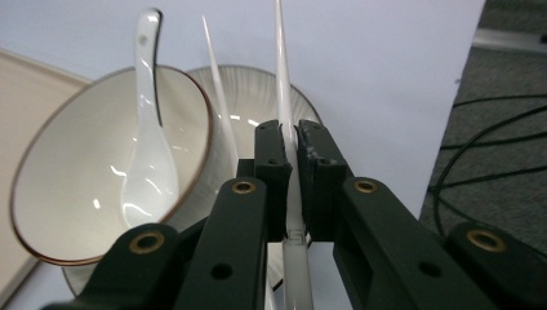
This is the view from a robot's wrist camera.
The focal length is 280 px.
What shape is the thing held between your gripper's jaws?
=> Long, thin and tapered
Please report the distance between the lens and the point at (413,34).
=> Estimated at 23.4 cm.
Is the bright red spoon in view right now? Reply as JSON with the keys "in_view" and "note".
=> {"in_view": false, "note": "There is a spoon in view, but it is white, not bright red."}
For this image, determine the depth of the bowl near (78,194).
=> Somewhere near 16.8 cm.
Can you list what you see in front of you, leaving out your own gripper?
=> Bowls, a spoon, chopsticks, a table, black cables
